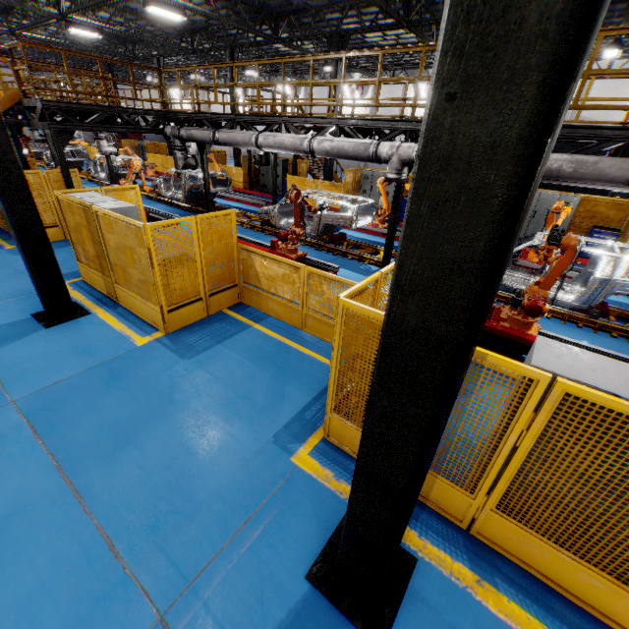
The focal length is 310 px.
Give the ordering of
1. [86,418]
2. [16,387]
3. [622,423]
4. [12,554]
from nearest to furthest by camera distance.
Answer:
[622,423]
[12,554]
[86,418]
[16,387]

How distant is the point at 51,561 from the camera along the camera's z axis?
3.08 m

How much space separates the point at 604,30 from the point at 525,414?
6704 mm

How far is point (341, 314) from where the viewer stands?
348cm

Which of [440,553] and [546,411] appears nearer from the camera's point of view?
[546,411]

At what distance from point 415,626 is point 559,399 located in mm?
2394

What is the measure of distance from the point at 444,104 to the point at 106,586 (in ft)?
14.7

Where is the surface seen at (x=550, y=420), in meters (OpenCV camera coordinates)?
(1.94, 0.87, 2.58)

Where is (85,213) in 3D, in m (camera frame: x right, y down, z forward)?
(-4.97, -2.18, 6.80)

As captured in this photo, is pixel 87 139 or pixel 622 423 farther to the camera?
pixel 87 139

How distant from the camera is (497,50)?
101 cm

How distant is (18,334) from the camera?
6211mm

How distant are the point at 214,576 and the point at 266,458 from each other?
133 cm

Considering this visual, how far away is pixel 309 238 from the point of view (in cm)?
1213

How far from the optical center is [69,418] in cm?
456

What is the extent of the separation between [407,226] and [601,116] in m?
30.7

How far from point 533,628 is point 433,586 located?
87 cm

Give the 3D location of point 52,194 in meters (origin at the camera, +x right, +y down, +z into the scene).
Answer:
(-8.73, -4.01, 10.48)

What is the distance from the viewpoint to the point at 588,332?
7598mm

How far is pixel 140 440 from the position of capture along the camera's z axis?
430cm

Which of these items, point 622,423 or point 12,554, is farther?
point 12,554

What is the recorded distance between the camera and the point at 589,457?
2.51 meters

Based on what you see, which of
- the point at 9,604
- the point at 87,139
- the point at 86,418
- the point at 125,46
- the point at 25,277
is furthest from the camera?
the point at 87,139
